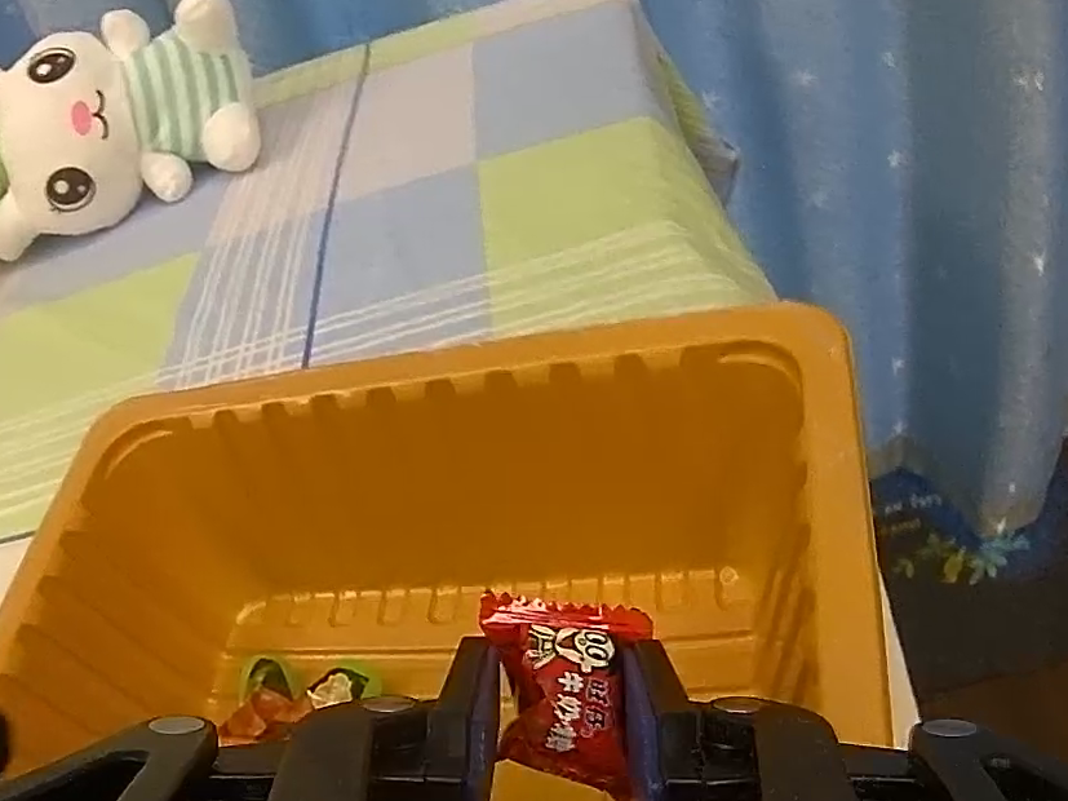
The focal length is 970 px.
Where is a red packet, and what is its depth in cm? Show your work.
Pixel: (559, 654)
Edge pixels: (547, 772), (568, 605)
Apparent size = √((568 - 547)² + (772 - 605)²) = 168 px
Real size ≈ 2.4 cm
Depth = focal length · real size / apparent size = 970 · 2.4 / 168 = 13.9 cm
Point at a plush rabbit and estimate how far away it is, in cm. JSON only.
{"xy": [100, 118], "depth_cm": 48.3}
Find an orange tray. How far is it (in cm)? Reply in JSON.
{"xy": [674, 467], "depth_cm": 24.1}
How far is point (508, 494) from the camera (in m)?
0.254
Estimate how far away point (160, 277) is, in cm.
45.8
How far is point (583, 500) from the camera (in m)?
0.251
